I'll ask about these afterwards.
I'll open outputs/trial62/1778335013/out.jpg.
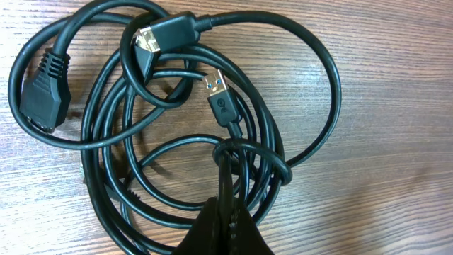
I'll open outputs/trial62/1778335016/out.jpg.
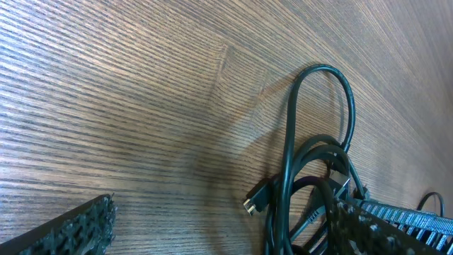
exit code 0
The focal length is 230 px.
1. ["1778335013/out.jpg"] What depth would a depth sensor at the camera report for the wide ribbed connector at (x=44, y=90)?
11.3 centimeters
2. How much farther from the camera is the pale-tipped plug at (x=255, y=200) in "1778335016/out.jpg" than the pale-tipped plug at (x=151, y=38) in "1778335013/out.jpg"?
4.5 centimeters
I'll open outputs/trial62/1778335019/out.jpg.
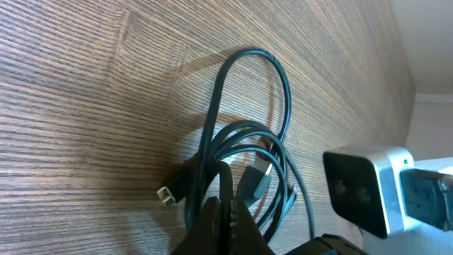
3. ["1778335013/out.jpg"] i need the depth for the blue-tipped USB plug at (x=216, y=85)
13.6 centimeters
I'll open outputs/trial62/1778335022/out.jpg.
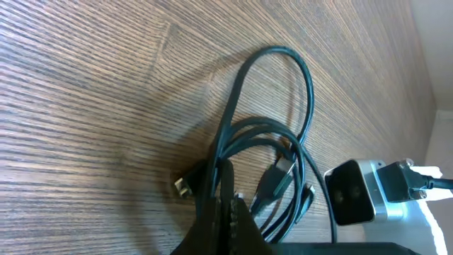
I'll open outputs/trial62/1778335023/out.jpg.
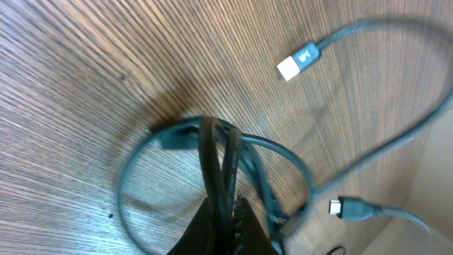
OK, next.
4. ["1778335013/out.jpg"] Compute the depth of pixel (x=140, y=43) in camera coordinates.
11.6 centimeters
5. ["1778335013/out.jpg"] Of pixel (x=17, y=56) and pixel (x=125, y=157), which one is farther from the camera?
pixel (x=125, y=157)
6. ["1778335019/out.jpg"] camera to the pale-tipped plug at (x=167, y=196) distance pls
13.8 centimeters
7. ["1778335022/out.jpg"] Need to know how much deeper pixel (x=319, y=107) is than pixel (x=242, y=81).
8.4 centimeters
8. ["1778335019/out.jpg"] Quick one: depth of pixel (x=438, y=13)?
43.9 centimeters
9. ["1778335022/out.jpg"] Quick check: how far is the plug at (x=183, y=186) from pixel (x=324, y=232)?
24.1 centimeters
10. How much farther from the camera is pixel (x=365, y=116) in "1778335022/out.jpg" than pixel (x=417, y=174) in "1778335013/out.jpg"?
4.9 centimeters
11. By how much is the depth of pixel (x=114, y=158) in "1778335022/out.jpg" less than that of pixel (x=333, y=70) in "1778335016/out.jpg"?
8.7 centimeters
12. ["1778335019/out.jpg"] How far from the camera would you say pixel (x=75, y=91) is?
10.5 centimeters
